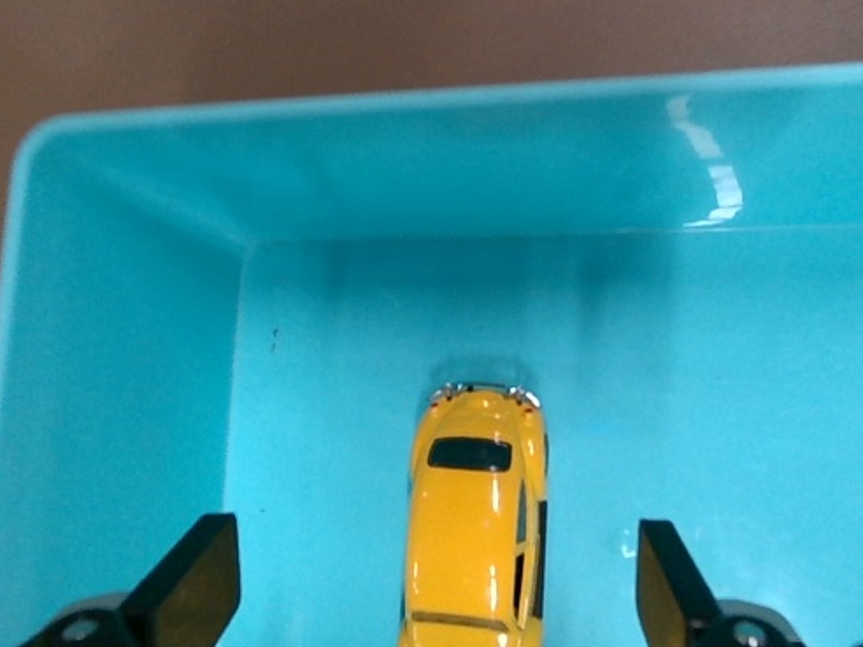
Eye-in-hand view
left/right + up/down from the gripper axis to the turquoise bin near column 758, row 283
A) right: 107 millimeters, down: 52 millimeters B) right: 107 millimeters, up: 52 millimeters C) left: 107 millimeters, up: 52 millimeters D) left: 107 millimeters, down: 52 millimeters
B
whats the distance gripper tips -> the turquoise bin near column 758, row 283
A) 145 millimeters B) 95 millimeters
A
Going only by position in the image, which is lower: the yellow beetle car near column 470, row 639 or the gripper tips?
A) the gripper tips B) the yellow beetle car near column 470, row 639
B
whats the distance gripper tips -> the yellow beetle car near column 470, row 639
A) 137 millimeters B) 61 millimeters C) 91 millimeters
B
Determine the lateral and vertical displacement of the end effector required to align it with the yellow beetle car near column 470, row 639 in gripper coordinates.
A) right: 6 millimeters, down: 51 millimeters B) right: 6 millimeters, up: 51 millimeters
A
